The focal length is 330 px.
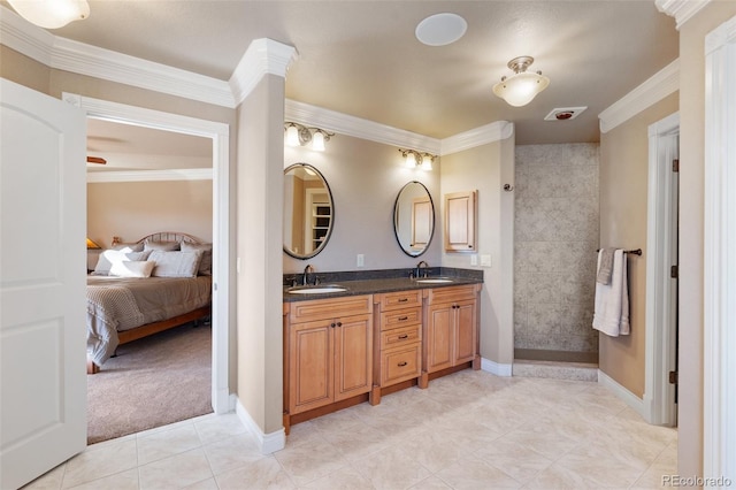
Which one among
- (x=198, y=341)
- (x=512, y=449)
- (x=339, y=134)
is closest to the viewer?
(x=512, y=449)

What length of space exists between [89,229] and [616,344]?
7.88 metres

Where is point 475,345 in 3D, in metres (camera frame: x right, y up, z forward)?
(1.10, -1.03, 3.36)

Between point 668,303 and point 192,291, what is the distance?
5.24 metres

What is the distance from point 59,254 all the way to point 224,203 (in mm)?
977

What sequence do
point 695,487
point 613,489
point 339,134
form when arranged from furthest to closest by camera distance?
point 339,134
point 613,489
point 695,487

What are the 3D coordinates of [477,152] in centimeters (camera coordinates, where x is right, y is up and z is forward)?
(116, 98, 346)

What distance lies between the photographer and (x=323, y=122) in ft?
9.74

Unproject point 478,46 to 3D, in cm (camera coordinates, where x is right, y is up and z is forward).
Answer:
(67, 119, 197)

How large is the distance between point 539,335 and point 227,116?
3.86m

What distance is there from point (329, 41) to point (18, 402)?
2550 mm

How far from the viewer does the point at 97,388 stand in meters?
2.87

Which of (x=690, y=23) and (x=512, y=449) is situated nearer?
(x=690, y=23)

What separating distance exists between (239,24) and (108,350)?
10.6 feet

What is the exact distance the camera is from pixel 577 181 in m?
3.68

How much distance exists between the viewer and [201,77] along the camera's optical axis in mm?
2328

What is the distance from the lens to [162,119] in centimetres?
225

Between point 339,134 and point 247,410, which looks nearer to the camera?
point 247,410

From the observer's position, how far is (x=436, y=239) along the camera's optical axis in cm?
380

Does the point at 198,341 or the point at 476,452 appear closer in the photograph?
the point at 476,452

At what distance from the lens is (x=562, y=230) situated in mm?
3705

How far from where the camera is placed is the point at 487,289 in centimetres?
337

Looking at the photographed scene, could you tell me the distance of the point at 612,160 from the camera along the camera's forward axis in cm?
288
